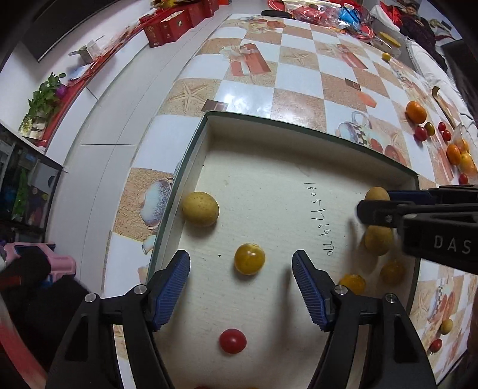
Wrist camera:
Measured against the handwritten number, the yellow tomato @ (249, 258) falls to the left in the image.
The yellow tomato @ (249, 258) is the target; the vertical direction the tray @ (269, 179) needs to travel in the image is down.
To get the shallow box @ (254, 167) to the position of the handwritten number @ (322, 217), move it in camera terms 55 millimeters to the right, 42 millimeters down and 14 millimeters back.
